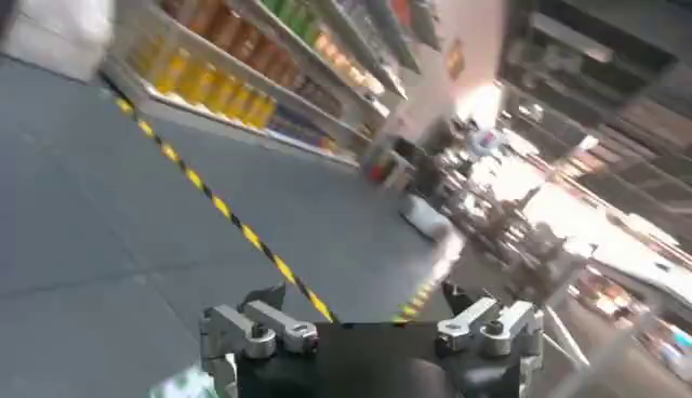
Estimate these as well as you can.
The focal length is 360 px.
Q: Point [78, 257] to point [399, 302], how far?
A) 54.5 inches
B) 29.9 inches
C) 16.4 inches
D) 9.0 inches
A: A)
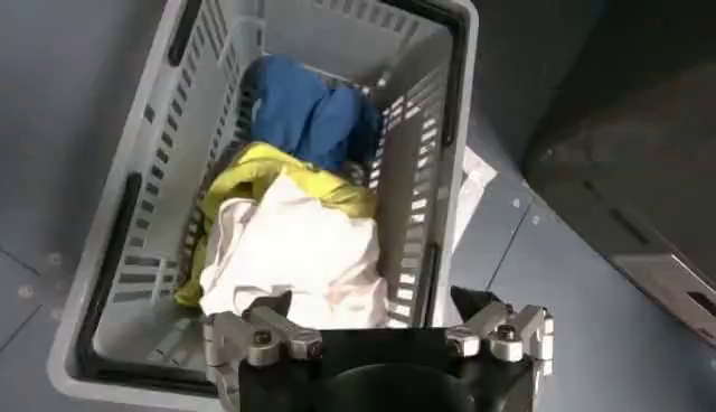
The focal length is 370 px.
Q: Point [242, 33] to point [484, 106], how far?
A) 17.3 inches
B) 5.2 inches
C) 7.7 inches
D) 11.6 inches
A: A)
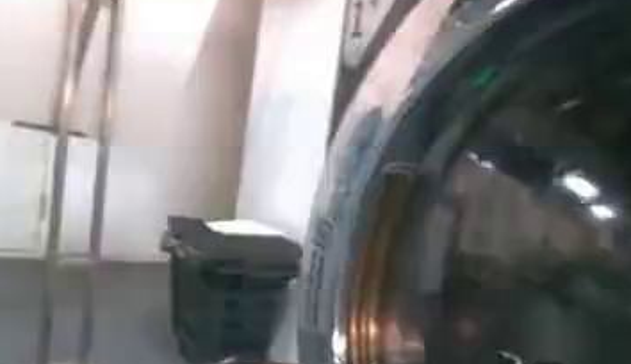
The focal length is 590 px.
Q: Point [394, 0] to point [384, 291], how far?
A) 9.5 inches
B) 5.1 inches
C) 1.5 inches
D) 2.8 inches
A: A)
